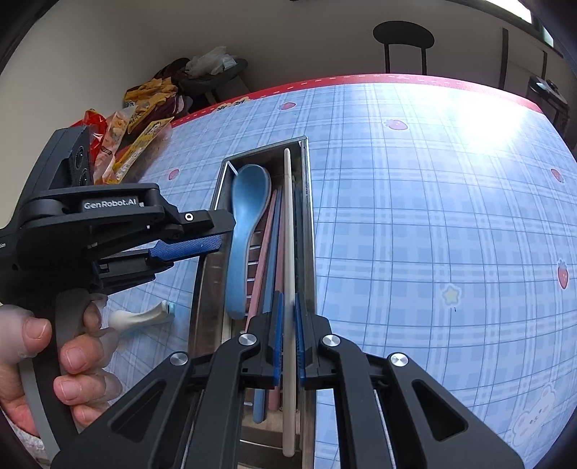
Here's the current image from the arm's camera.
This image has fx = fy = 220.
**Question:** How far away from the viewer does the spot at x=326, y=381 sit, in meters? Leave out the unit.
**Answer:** 0.064

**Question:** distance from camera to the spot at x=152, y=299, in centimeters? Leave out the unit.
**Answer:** 23.0

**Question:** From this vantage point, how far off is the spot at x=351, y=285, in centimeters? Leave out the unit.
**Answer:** 16.7

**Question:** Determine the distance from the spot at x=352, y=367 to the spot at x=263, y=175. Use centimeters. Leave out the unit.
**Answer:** 19.0

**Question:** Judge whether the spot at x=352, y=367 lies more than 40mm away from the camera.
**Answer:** Yes.

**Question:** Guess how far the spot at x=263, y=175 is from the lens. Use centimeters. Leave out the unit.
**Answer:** 21.3

